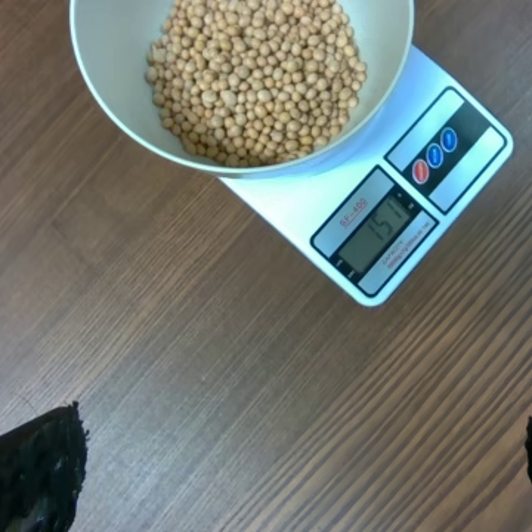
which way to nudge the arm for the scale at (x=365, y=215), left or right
That's right.
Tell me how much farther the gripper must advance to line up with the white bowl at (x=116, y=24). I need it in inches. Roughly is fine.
8 in ahead.
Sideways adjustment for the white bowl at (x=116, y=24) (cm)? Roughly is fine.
It comes to 11 cm to the left.
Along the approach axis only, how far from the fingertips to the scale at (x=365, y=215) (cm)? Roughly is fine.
22 cm in the pointing direction.
